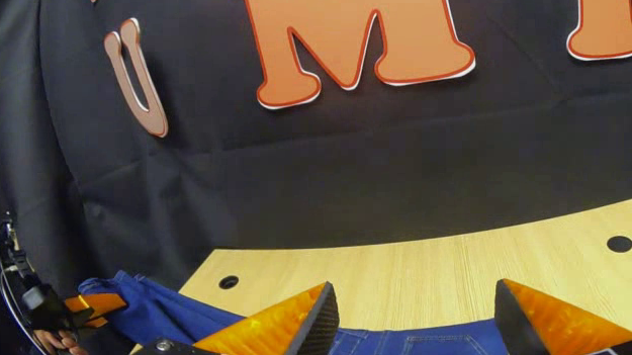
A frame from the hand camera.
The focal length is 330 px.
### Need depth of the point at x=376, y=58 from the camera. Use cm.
46.4cm

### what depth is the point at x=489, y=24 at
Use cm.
37.9cm

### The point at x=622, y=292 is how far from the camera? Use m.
0.317m

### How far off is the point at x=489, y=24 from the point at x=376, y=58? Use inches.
7.3in

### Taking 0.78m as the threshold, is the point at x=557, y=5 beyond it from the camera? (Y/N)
N

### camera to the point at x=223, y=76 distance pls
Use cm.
56.2cm

